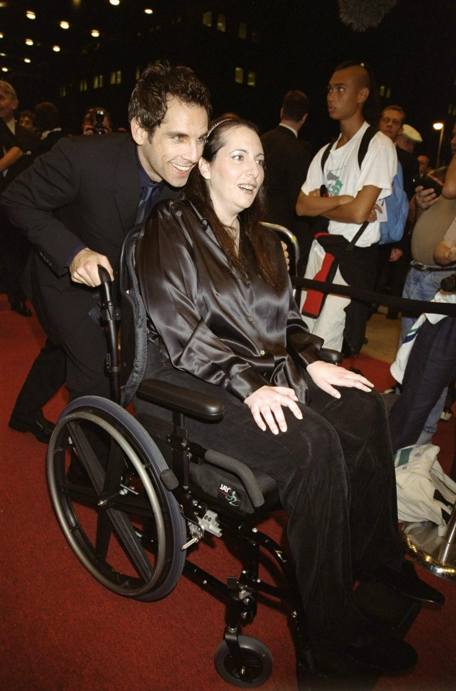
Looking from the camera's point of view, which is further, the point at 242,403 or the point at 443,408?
the point at 443,408

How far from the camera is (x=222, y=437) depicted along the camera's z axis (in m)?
1.28

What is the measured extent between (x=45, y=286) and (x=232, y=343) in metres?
0.76

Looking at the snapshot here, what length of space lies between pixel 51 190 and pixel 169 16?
23.0m

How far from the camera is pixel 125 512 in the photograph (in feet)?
5.14

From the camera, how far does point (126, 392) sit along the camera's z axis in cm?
148

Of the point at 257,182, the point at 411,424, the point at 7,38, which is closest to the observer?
the point at 257,182

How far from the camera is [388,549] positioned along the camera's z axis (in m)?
1.45

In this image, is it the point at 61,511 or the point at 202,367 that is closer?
the point at 202,367

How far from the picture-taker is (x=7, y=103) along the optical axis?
4.04m

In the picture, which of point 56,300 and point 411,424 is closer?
point 56,300

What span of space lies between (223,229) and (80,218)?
0.54 m

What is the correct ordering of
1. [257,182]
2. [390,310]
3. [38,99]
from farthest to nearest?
1. [38,99]
2. [390,310]
3. [257,182]

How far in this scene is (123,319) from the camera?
4.69 feet

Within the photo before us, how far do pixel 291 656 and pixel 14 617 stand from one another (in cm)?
85

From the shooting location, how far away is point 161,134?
1.55 metres

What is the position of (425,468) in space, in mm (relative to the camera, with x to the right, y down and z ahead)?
(856, 534, 2041)

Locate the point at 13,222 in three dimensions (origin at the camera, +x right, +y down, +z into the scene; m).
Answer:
(-0.76, -0.44, 1.67)

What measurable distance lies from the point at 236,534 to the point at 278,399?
37 cm

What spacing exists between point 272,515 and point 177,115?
155 centimetres

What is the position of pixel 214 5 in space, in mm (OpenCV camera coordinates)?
(-397, -9956, 13836)

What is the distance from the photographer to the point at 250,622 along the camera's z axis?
1.34 metres

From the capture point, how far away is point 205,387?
4.62 feet
